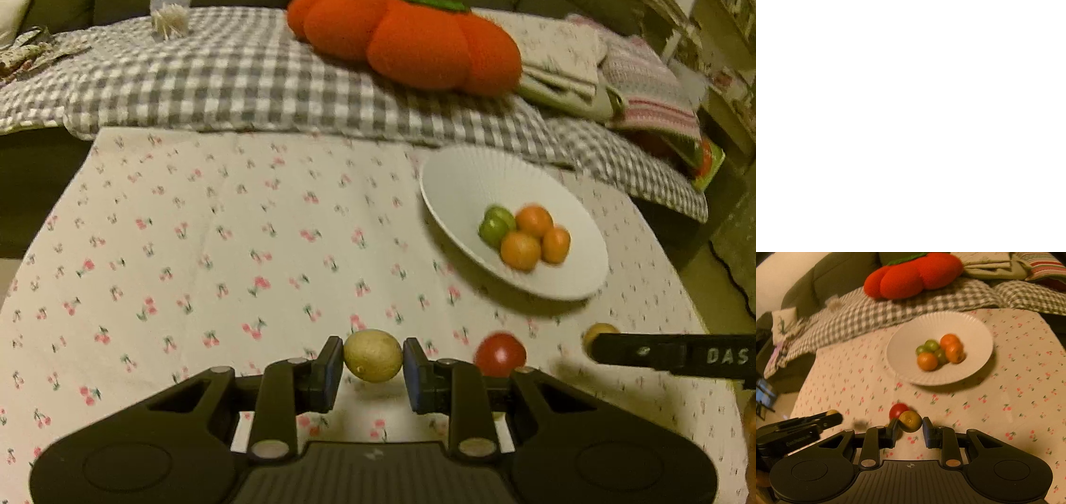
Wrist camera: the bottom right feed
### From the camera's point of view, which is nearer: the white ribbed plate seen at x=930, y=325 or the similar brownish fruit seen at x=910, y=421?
similar brownish fruit

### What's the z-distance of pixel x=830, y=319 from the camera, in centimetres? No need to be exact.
49

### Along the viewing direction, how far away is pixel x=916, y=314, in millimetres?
376

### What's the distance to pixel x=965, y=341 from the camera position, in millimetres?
274

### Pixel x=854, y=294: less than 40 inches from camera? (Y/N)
Y.

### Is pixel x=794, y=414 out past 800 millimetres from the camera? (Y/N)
N.

